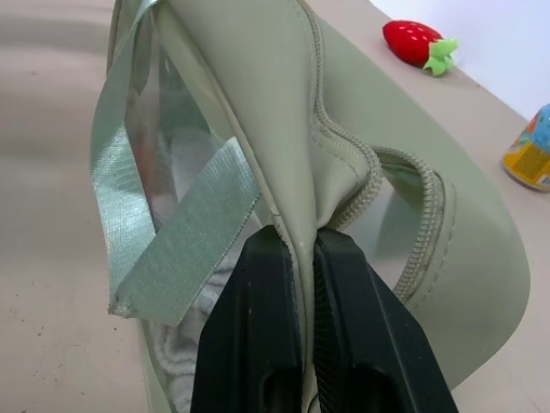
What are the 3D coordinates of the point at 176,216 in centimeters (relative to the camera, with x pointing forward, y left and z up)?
(10.4, 2.4, -0.3)

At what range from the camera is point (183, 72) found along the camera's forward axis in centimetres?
12.5

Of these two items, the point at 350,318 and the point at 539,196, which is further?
the point at 539,196

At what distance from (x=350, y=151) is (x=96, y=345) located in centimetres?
17.4

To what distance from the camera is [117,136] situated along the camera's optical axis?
7.35 inches

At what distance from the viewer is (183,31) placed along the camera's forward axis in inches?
5.02

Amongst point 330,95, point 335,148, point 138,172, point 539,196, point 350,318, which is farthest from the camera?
point 539,196

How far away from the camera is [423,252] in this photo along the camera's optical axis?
0.310 ft

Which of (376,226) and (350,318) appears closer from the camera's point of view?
(350,318)

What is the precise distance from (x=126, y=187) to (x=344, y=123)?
0.106 meters

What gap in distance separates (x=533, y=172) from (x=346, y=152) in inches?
17.50

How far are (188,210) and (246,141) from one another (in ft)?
0.075

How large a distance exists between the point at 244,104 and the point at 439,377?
7.0cm

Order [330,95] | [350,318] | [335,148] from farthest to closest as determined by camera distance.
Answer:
1. [330,95]
2. [335,148]
3. [350,318]

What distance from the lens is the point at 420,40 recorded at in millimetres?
642

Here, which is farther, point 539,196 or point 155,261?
point 539,196

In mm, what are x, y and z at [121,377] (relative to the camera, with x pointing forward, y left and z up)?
(203, 74, -83)

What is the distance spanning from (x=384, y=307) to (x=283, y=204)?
28 millimetres

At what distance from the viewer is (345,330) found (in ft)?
0.217

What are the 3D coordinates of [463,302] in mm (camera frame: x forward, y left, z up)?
(101, -43, -22)

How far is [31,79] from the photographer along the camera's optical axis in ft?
1.159

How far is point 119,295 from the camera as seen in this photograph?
108 mm

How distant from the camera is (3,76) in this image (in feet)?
1.135
